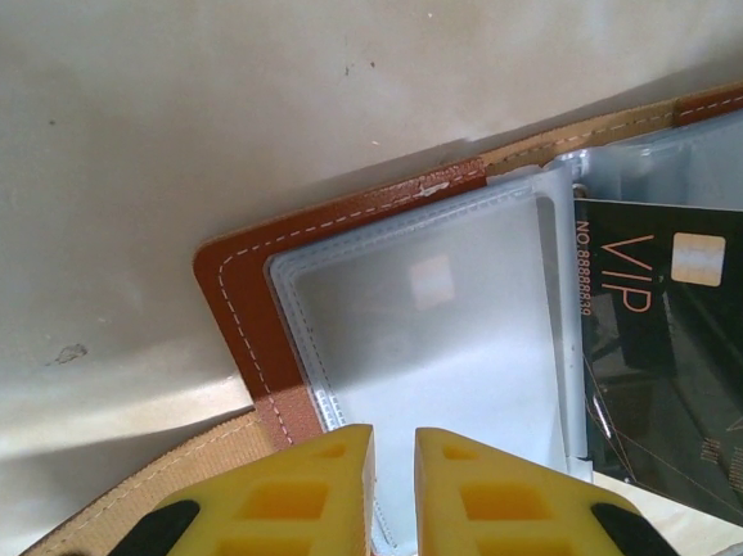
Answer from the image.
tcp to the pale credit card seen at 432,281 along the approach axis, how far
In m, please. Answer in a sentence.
For the fingertips to be even with the pale credit card seen at 432,281, the arm must advance 0.022 m.

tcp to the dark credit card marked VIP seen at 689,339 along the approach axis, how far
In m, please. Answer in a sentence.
For the fingertips to be even with the dark credit card marked VIP seen at 689,339, the arm must advance 0.015 m.

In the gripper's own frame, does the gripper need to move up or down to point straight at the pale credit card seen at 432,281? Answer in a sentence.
In gripper coordinates, pointing straight at the pale credit card seen at 432,281 requires the gripper to move up.

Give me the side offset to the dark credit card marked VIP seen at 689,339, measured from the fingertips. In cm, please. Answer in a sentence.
The horizontal offset in the image from the tool tip to the dark credit card marked VIP seen at 689,339 is 5.9 cm right.

